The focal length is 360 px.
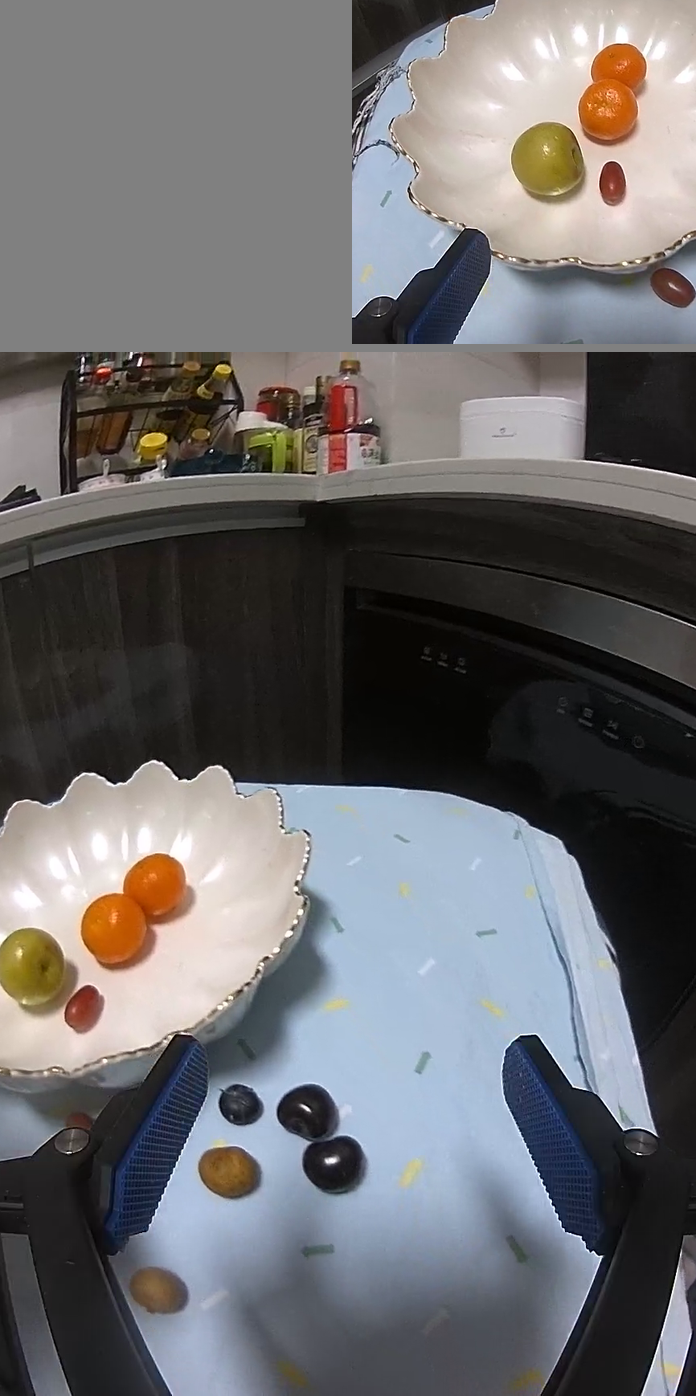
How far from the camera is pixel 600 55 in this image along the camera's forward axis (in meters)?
0.279

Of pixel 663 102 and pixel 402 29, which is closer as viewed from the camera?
pixel 663 102

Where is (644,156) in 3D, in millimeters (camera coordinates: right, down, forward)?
(89, -11, 255)

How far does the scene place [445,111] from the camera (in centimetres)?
28.2

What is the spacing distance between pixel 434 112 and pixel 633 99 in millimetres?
153

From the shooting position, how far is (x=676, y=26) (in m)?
0.283

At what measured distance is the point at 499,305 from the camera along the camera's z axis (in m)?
0.224

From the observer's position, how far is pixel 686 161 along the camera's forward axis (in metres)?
0.244

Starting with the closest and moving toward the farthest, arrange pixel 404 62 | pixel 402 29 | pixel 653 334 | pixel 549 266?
pixel 549 266 → pixel 653 334 → pixel 404 62 → pixel 402 29

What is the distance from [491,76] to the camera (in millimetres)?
314

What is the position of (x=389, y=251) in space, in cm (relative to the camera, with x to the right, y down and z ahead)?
(-10.6, 6.1, 26.1)

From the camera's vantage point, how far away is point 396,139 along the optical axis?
23.0 cm

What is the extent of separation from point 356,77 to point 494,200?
38.8cm

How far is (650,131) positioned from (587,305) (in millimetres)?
141

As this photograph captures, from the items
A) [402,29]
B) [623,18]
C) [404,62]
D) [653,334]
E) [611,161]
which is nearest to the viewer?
[653,334]

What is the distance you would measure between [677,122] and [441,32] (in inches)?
11.80

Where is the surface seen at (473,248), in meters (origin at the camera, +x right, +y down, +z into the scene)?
(-0.015, 0.022, 0.105)

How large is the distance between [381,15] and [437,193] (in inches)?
15.02

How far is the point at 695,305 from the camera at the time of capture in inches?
7.61

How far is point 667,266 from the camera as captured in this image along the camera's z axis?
0.212 m

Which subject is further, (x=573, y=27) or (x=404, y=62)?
(x=404, y=62)

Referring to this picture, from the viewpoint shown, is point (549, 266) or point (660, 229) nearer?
point (549, 266)

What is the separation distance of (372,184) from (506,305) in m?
0.158
